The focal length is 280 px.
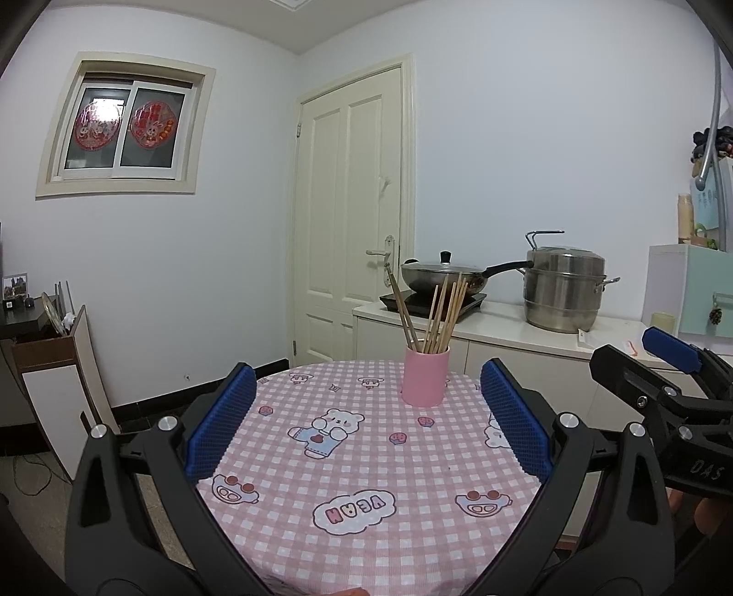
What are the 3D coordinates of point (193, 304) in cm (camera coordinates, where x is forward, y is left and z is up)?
(143.2, 103.1, -12.8)

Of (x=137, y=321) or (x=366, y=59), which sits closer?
(x=137, y=321)

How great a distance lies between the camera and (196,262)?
143.1cm

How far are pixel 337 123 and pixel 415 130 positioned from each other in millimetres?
569

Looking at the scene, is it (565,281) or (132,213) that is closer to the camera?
(565,281)

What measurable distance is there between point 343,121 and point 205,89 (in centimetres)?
93.4

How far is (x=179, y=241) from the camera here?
1.331 m

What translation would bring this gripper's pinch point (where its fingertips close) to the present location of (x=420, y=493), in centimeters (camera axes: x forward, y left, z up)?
(13.7, -6.2, -21.7)

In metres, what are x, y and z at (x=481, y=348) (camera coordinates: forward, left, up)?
(0.681, -0.291, -0.170)

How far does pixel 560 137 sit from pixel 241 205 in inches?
69.27

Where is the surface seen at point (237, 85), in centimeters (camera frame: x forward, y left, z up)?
(139.5, 87.5, 130.8)

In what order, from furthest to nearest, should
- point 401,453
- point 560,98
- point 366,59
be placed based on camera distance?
point 366,59
point 560,98
point 401,453

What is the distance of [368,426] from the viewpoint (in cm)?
41.5

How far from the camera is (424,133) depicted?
3.987ft

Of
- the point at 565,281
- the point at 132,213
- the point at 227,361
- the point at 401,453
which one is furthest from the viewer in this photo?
the point at 227,361

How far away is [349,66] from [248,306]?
170.5 cm

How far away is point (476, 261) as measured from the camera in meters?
1.144

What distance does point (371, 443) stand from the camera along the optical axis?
372 mm

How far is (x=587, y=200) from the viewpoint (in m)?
0.822

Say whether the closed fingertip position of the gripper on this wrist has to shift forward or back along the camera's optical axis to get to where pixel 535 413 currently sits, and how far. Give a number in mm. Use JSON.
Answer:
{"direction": "back", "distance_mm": 61}

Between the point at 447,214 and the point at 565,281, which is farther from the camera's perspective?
the point at 447,214

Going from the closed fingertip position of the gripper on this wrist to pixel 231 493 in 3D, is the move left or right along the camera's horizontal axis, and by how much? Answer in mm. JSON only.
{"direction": "left", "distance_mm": 164}

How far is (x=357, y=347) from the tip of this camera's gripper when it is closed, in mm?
821

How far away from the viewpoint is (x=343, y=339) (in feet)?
5.472

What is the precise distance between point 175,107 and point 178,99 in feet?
0.217

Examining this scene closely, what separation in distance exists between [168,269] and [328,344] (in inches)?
42.53

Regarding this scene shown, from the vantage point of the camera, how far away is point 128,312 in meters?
1.108
